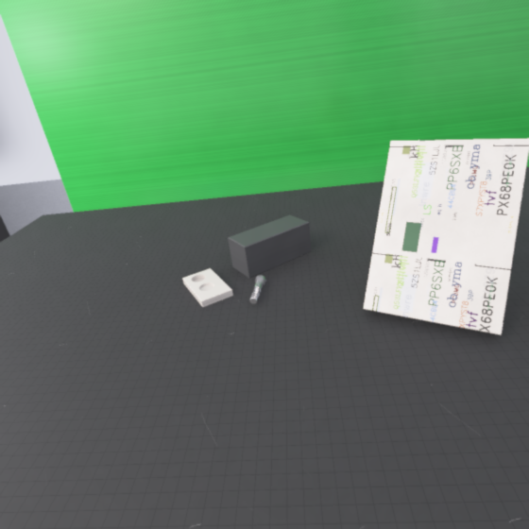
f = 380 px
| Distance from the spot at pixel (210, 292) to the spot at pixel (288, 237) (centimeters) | 12.3 |
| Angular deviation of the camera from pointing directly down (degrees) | 62 |
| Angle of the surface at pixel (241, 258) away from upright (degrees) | 1 |
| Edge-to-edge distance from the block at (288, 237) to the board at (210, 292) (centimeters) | 2.9 |
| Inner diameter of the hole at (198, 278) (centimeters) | 1.8 |
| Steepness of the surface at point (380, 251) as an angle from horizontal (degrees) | 56 |
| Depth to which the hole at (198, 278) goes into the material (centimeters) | 0.6 |
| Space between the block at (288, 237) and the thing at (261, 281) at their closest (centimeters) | 1.7 |
